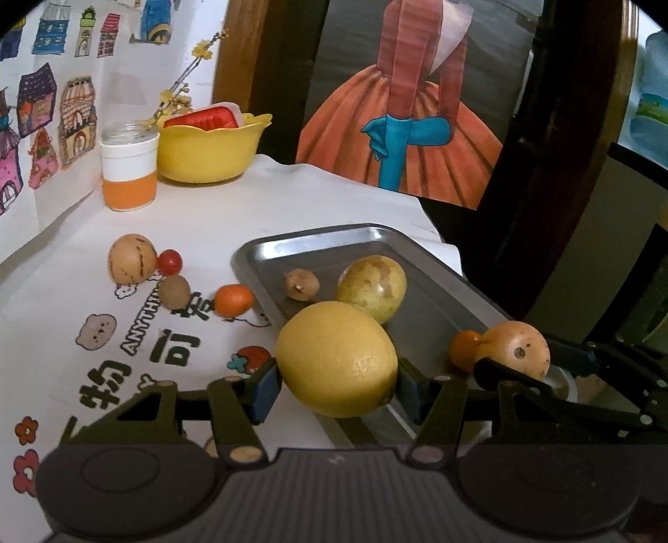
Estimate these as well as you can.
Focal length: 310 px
What's the spatial distance between point (365, 359) and point (358, 341)? I need it in inches.
Answer:
Around 0.3 inches
In three-dimensional space, how far apart are point (170, 131) and point (406, 323)? I need it in inches.
Answer:
Around 14.6 inches
Check which of point (327, 49) and point (365, 359) is farther from the camera.
Answer:
Point (327, 49)
Which is the more distant of point (406, 323) and point (201, 217)?
Answer:
Point (201, 217)
